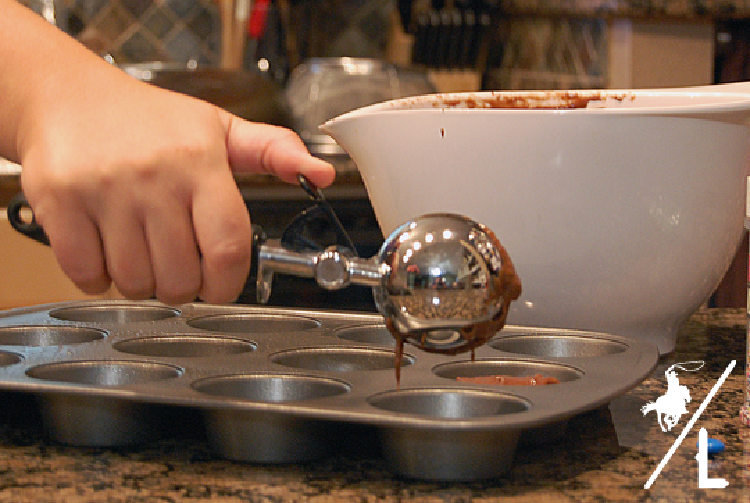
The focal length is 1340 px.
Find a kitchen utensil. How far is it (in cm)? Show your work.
Location: (404, 275)
Opposite edges: (9, 204), (517, 296)
Size in the image = sqrt((517 - 9)**2 + (296 - 204)**2) = 516 px
Actual size ~ 19.7 cm
Depth = focal length * actual size / size in the image = 1340 * 19.7 / 516 = 51.2 cm
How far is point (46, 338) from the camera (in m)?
0.66
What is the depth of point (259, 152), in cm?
59.2
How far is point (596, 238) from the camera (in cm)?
66.0
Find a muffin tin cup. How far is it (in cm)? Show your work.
Location: (100, 420)
Opposite edges: (42, 416), (165, 425)
Size in the image = sqrt((165 - 42)**2 + (425 - 416)**2) = 123 px
Actual size ~ 4.9 cm
Depth = focal length * actual size / size in the image = 1340 * 4.9 / 123 = 53.4 cm
